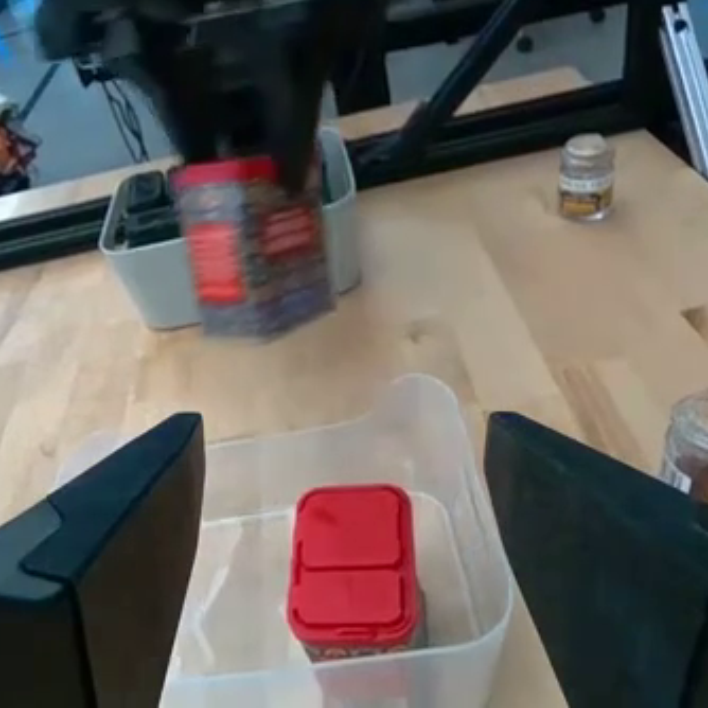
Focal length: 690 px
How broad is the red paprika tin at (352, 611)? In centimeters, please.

4.7

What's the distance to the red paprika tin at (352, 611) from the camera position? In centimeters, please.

24.6

